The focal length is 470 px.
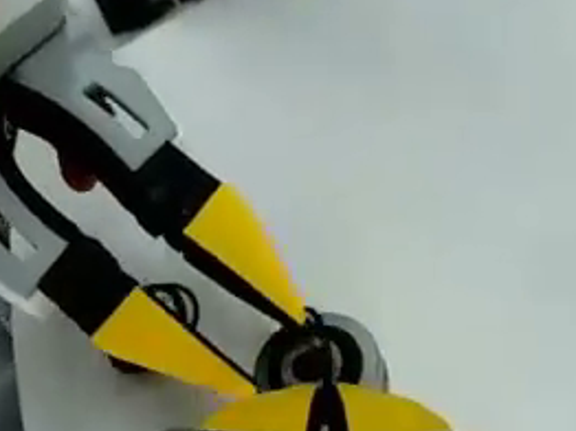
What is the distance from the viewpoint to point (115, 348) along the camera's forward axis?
12.4cm

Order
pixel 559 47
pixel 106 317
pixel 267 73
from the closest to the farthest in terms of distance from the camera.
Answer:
pixel 106 317, pixel 559 47, pixel 267 73

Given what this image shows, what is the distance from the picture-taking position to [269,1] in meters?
0.46

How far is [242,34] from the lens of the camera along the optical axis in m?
0.41

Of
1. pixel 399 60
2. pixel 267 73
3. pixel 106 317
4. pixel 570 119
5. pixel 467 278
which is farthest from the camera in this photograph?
pixel 267 73

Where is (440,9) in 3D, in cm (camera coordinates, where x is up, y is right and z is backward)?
(15.9, 11.9, -32.3)

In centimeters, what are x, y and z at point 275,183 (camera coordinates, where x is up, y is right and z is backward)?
(1.6, -0.6, -24.1)

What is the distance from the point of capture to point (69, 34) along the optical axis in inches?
5.64

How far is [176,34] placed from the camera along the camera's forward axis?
48.4 cm

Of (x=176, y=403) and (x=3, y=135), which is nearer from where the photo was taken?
(x=3, y=135)

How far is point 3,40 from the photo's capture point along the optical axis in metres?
0.11

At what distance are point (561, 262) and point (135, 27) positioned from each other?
12.721ft

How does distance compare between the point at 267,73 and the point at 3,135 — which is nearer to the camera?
the point at 3,135

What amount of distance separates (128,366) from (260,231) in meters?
0.09

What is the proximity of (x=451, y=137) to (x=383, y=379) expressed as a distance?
13.4cm

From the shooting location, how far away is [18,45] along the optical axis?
12.4 centimetres

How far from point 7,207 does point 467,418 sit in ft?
0.51

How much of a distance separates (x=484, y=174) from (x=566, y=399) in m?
0.11

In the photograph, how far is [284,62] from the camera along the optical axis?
33.9 cm

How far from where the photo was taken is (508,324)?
14.6cm

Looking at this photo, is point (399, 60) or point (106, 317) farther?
point (399, 60)

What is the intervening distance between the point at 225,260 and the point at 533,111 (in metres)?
0.17

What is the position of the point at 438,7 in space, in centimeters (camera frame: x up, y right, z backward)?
(16.3, 11.8, -32.7)
